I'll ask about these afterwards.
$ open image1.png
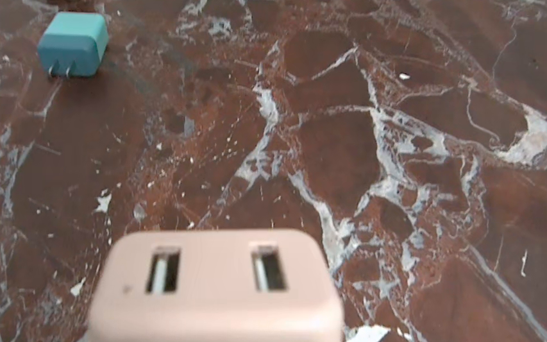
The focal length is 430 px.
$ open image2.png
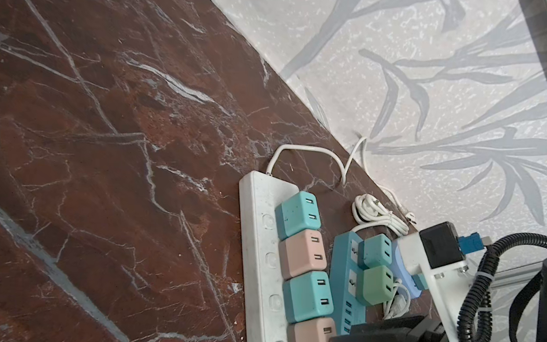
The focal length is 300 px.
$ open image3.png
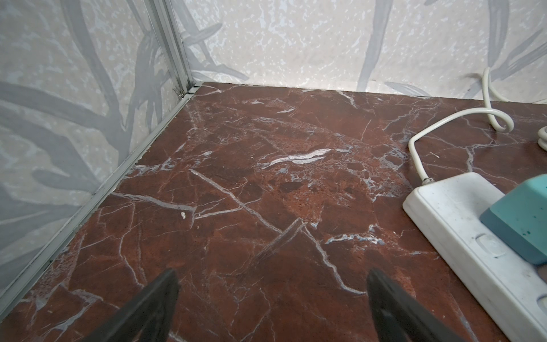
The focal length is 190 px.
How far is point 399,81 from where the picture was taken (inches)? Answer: 15.2 inches
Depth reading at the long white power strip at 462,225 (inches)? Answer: 6.5 inches
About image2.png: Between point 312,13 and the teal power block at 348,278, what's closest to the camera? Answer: the teal power block at 348,278
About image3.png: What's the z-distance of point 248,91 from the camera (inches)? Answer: 15.1 inches
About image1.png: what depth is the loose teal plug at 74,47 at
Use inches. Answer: 11.7 inches
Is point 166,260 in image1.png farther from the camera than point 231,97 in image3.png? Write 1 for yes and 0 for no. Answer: 0
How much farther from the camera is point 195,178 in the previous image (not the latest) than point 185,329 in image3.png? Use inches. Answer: 7.8 inches
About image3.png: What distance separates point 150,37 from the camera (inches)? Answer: 14.1 inches
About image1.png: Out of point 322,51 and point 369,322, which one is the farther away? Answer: point 322,51
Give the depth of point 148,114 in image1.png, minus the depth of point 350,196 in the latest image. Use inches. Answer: 3.2 inches
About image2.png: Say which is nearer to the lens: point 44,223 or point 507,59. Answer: point 44,223
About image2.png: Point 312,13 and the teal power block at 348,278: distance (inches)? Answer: 15.8 inches
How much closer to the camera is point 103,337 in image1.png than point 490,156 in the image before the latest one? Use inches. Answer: 20.0 inches
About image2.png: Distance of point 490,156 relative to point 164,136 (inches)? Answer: 24.4 inches
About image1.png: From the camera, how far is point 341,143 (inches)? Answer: 11.9 inches
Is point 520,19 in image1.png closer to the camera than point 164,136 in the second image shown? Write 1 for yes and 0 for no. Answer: 0
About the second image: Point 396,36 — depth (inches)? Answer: 19.5 inches
